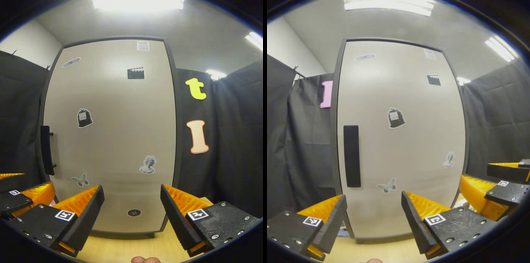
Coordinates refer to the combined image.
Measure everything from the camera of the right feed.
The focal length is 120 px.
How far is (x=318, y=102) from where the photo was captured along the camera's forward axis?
827mm

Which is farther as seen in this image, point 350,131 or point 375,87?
point 375,87

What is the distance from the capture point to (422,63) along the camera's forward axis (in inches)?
12.49

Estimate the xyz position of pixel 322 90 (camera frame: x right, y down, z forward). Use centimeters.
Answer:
(-68.0, -44.5, 85.3)

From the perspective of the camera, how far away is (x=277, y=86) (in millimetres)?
514

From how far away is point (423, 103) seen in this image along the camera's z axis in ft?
0.985

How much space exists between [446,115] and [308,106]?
3.417 feet

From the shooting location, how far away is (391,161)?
0.879 ft

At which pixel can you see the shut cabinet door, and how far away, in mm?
(402, 146), 277 mm

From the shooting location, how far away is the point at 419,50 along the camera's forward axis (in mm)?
326

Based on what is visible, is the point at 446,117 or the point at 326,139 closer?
the point at 446,117

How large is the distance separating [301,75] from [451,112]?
4.926 feet

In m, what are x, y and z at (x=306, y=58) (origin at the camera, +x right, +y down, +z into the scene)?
(-1.450, -1.494, 1.142)

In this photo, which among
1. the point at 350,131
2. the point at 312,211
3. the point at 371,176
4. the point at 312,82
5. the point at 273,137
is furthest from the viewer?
the point at 312,82

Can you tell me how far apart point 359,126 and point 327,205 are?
200mm

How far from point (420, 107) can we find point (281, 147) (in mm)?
1028

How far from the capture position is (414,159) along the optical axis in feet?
0.929

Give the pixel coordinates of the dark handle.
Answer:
(351, 156)

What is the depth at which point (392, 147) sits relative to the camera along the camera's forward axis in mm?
270
